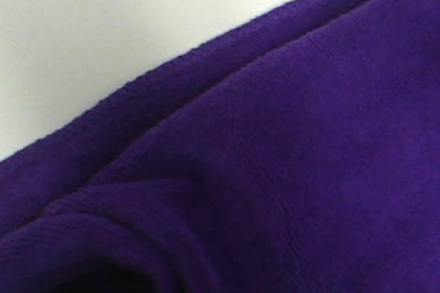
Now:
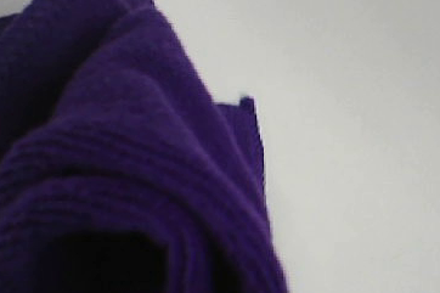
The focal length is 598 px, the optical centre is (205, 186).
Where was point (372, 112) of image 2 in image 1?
out of view
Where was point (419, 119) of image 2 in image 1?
out of view
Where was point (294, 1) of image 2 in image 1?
out of view
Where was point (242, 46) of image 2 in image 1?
out of view
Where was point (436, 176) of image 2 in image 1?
out of view
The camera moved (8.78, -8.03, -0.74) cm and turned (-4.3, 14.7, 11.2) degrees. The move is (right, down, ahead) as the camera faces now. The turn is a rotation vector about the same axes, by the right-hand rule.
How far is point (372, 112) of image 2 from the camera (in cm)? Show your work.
Same point in image 1: out of view, so can't triangulate
Estimated depth ~ 27.5 cm
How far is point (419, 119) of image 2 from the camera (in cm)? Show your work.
Same point in image 1: out of view, so can't triangulate
Estimated depth ~ 28.4 cm
